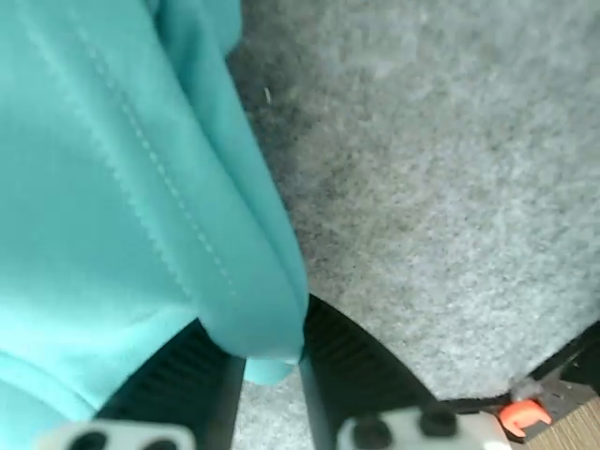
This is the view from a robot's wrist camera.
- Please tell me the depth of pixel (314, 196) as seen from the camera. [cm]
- The distance from the camera to pixel (314, 196) is 12.6 centimeters.
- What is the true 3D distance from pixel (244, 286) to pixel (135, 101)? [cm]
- A straight line from pixel (244, 286) to pixel (135, 101) would be 4.6 centimeters long.
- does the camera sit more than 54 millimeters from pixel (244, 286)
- Yes
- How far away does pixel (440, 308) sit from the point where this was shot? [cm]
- From where the picture was taken, pixel (440, 308) is about 15.7 centimeters away.
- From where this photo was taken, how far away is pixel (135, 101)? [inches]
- The camera sees pixel (135, 101) at a depth of 3.2 inches.
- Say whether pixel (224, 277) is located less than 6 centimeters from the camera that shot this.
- No
